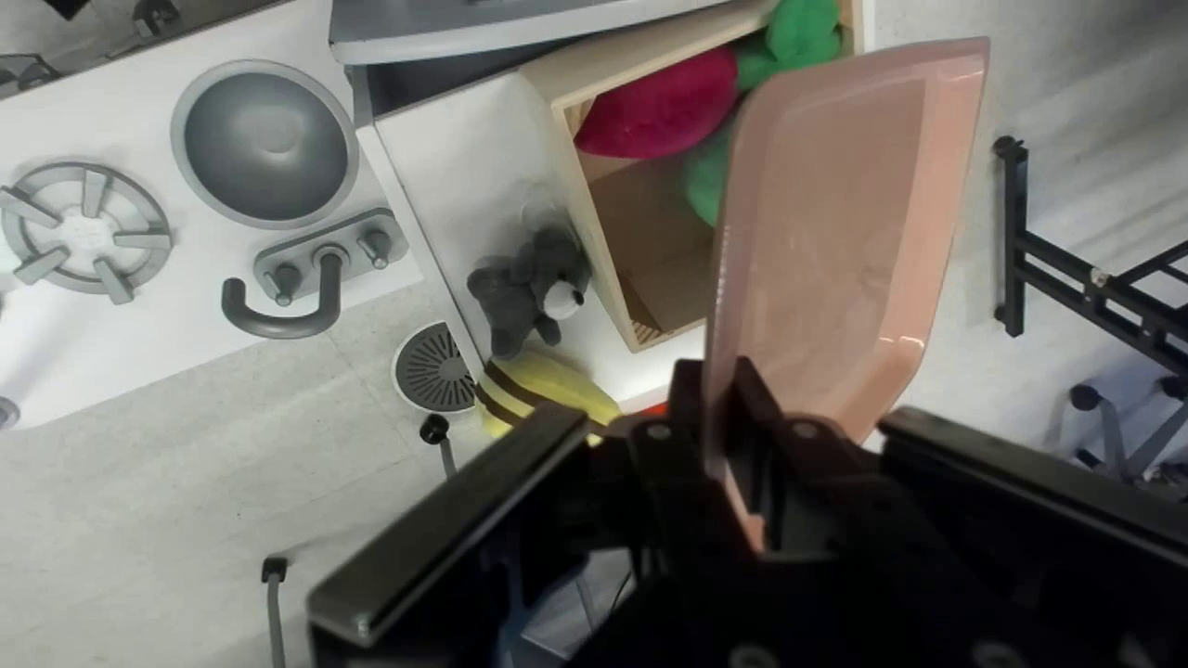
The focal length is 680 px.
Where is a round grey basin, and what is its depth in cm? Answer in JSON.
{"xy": [265, 149], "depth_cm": 66.9}
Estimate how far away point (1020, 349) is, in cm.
188.9
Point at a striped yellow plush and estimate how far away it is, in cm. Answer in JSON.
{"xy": [522, 381], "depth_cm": 35.0}
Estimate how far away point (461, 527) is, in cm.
9.4
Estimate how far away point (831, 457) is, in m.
0.122
